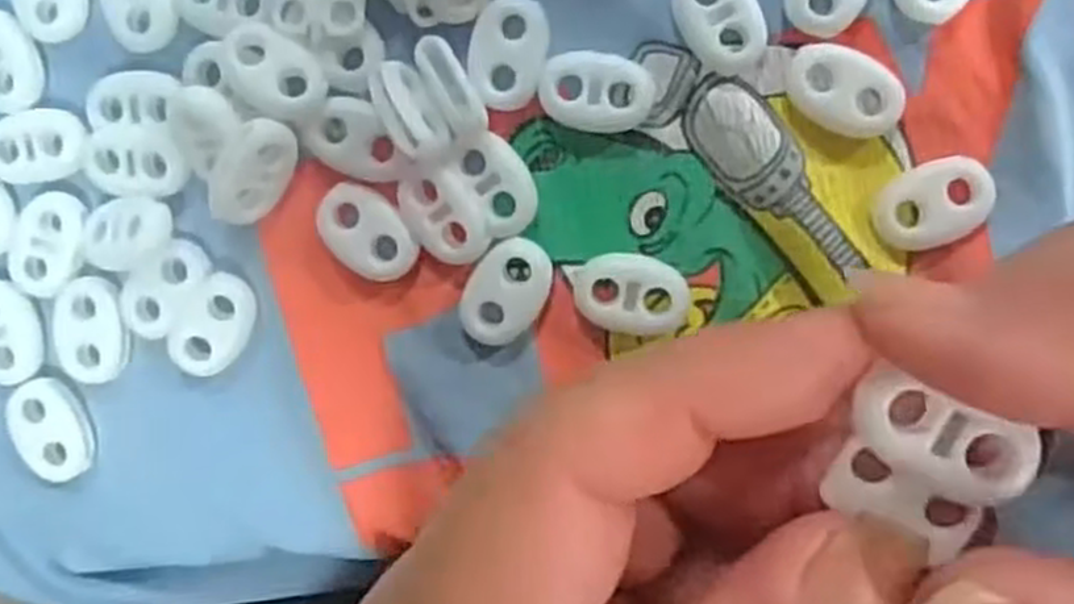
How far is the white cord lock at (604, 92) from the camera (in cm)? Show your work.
Edge pixels: (538, 92), (657, 92)
Real span: about 2.3 cm
Span in the image = 657 - 538 = 119 px
Focal length: about 1010 px
Distance from the camera = focal length * real span / span in the image = 1010 * 2.3 / 119 = 19.5 cm
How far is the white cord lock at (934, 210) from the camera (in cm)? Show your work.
Edge pixels: (872, 206), (995, 205)
Real span: about 2.3 cm
Span in the image = sqrt((995 - 872)^2 + (206 - 205)^2) = 123 px
Distance from the camera = focal length * real span / span in the image = 1010 * 2.3 / 123 = 18.9 cm
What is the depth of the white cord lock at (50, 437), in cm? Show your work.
Edge pixels: (26, 381), (72, 481)
Real span: about 2.3 cm
Span in the image = sqrt((72 - 26)^2 + (481 - 381)^2) = 110 px
Distance from the camera = focal length * real span / span in the image = 1010 * 2.3 / 110 = 21.1 cm
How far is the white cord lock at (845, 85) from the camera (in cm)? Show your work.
Edge pixels: (785, 90), (905, 90)
Real span: about 2.3 cm
Span in the image = 905 - 785 = 120 px
Distance from the camera = focal length * real span / span in the image = 1010 * 2.3 / 120 = 19.4 cm
